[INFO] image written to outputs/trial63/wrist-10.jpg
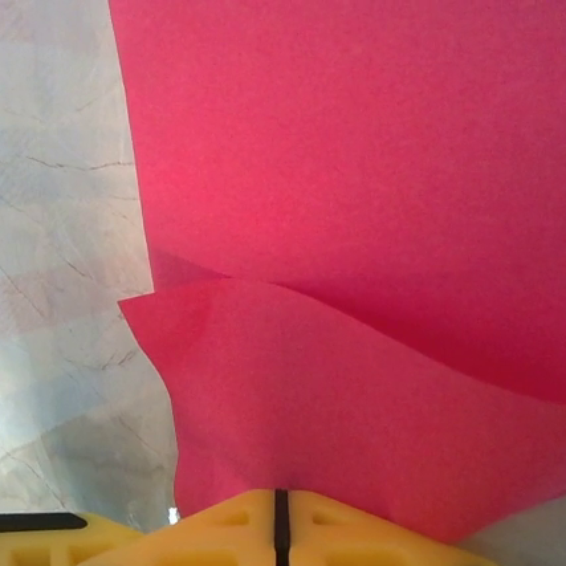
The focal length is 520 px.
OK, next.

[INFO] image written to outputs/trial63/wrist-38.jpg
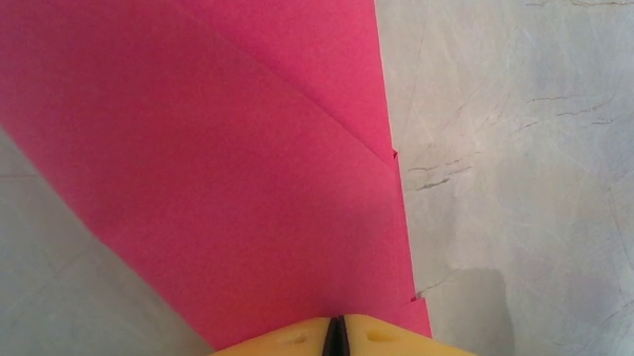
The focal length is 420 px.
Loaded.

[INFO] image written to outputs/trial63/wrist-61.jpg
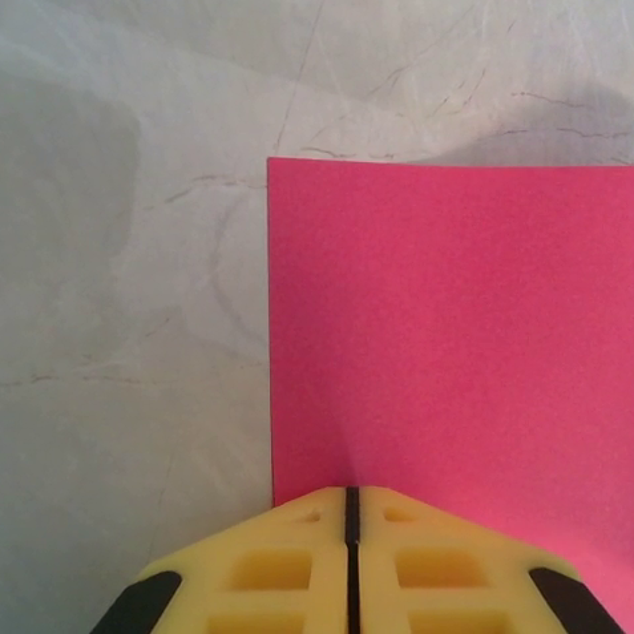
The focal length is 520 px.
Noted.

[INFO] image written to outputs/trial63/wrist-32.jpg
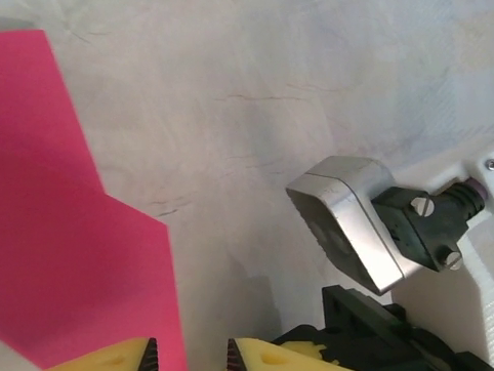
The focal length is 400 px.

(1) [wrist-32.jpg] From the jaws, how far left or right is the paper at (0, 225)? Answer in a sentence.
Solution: Taken left-right from the claw, the paper at (0, 225) is located 5.3 centimeters left.
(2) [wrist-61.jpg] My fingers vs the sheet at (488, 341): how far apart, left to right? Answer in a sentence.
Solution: To be in line with the sheet at (488, 341), the fingertips should slide 2.6 centimeters right.
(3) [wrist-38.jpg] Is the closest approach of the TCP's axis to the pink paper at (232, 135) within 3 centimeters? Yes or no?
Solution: No.
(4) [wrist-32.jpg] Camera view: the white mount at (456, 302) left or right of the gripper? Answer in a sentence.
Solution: For alignment with the white mount at (456, 302), the direction of travel is right.
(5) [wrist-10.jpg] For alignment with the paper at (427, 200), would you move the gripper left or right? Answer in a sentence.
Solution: To grasp the paper at (427, 200), the jaws have to slide right.
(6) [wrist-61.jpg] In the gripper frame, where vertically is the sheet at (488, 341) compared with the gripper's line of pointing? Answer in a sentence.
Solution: According to the wrist camera, the sheet at (488, 341) sits relative to the claw's center line at 2.5 centimeters up.
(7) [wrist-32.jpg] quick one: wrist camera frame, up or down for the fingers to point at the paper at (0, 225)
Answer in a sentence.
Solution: To point right at the paper at (0, 225), the image-frame shift for the gripper is up.
